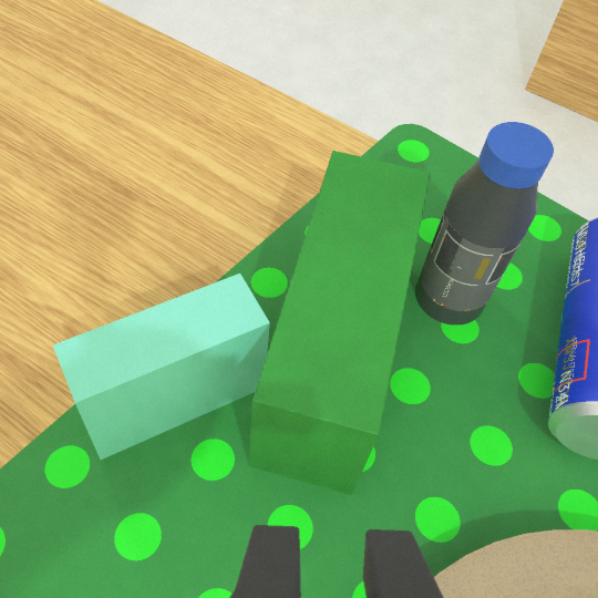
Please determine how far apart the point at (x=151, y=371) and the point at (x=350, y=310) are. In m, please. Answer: 0.093
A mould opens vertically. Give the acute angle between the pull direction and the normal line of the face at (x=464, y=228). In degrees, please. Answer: 90
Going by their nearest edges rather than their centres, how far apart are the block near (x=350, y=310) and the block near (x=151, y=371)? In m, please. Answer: 0.004
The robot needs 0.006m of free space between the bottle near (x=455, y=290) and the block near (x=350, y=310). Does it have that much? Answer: yes
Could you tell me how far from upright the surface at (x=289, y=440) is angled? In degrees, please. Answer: 0
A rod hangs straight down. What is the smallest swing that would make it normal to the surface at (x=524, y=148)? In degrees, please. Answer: 0
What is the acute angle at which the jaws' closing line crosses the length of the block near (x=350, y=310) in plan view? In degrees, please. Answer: 77
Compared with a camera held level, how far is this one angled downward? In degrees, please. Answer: 56
